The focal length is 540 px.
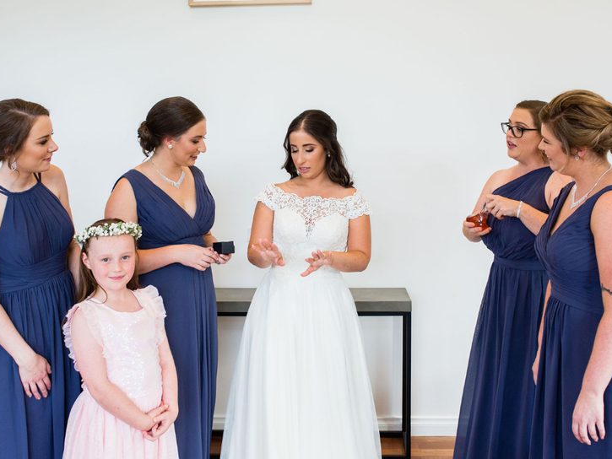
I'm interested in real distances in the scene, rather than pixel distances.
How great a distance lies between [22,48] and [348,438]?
2.94 m

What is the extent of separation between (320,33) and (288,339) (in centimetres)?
187

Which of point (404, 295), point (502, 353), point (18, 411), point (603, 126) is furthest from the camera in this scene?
point (404, 295)

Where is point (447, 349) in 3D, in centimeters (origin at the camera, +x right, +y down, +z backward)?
(91, 77, -343)

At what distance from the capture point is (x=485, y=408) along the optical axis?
2.54 m

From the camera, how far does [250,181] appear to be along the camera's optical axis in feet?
11.0

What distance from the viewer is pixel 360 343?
2.51 m

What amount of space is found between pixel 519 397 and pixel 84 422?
1835 millimetres

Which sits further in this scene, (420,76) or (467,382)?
(420,76)

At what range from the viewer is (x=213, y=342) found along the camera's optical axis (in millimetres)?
2566

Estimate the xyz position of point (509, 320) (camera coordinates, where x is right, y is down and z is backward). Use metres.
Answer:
(0.92, 0.41, -2.41)

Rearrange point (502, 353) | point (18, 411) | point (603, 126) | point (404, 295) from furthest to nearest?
point (404, 295), point (502, 353), point (18, 411), point (603, 126)

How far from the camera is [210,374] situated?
2563 mm

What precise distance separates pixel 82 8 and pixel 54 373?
88.9 inches

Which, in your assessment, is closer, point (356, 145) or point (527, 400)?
point (527, 400)

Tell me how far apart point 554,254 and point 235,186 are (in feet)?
6.69

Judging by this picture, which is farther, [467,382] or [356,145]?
[356,145]

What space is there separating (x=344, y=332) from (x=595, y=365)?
3.58 feet

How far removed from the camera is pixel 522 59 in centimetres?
321

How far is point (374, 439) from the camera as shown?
2.50m

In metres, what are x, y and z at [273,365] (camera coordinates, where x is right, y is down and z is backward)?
(-0.15, 0.61, -2.38)

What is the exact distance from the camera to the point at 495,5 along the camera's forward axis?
3186 mm

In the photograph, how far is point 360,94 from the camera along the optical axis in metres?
3.26
